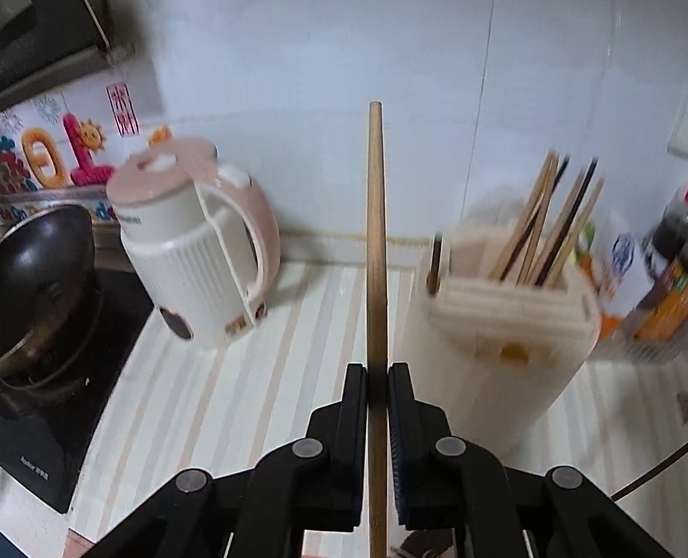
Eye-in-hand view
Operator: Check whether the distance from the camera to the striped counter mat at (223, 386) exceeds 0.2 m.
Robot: yes
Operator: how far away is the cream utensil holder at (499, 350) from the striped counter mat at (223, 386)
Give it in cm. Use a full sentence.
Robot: The cream utensil holder at (499, 350) lies at a distance from the striped counter mat at (223, 386) of about 31.1 cm.
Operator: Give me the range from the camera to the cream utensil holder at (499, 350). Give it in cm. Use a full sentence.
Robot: The distance between the lens and the cream utensil holder at (499, 350) is 20.1 cm.
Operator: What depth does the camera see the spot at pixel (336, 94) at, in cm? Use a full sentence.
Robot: Along the camera's viewing axis, the spot at pixel (336, 94) is 35.5 cm out.
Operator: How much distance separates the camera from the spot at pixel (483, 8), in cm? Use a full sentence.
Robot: The spot at pixel (483, 8) appears at a camera distance of 25.9 cm.
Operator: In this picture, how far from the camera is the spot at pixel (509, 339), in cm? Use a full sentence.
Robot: The distance between the lens and the spot at pixel (509, 339) is 20.5 cm.
